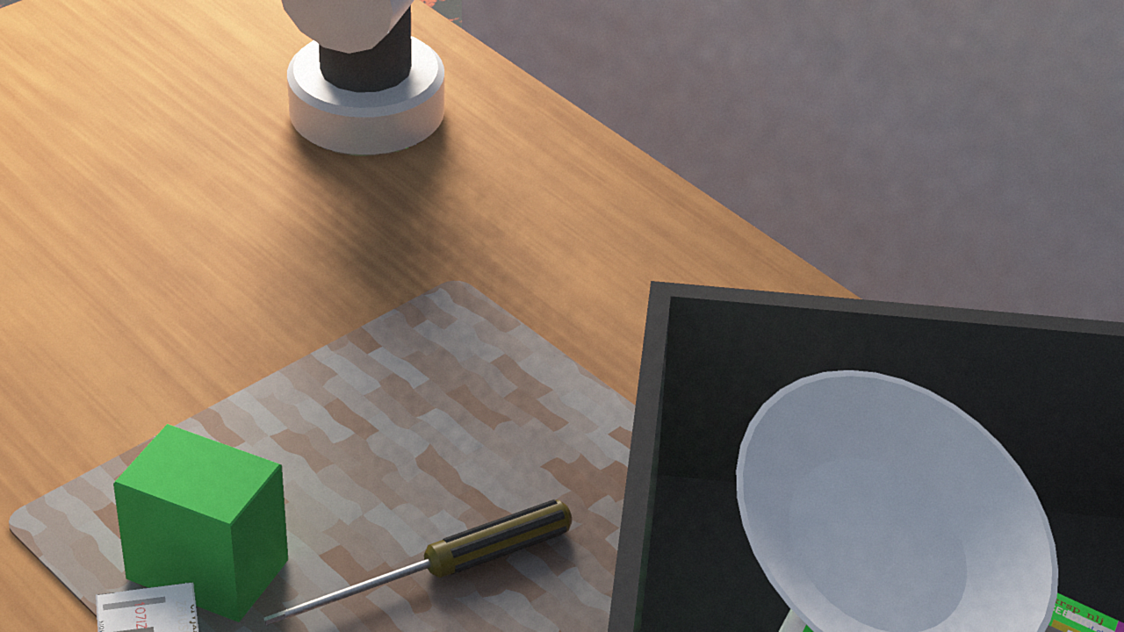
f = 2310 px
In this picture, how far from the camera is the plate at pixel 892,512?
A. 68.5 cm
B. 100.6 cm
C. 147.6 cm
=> B
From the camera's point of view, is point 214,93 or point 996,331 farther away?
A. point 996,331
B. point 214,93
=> B
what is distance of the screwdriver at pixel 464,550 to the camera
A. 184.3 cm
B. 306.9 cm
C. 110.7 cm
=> C
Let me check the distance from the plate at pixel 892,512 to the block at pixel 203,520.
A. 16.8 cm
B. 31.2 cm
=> B
